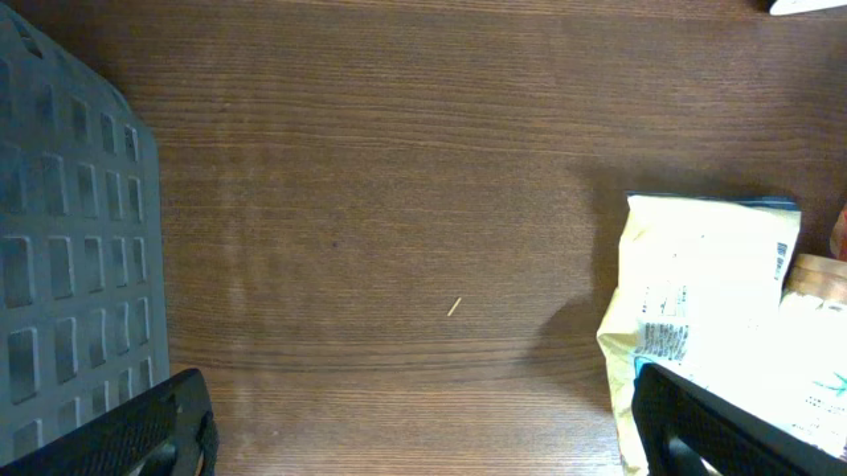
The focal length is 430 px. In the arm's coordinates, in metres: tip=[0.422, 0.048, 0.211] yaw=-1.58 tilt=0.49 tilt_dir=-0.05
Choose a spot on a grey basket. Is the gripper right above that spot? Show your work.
Grey basket: at (84, 339)
Spot straight below the gripper: (415, 294)
Offset right in the image ≈ -0.158 m
Offset up in the image ≈ -0.012 m
Image right, in the arm's axes = (cos(yaw), sin(yaw)) = (cos(-1.58), sin(-1.58)) = (-0.009, -1.000)
Image up, in the arm's axes = (-sin(yaw), cos(yaw)) = (1.000, -0.009)
Move = offset right × image right + offset up × image up = -0.158 × (-0.009, -1.000) + (-0.012) × (1.000, -0.009) = (-0.011, 0.158) m
Target = tip + move = (0.422, 0.048) + (-0.011, 0.158) = (0.411, 0.206) m
Length of the move = √((-0.011)² + 0.158²) = 0.158 m
Lined up (within 0.02 m)? 0.158 ≥ 0.02, so no
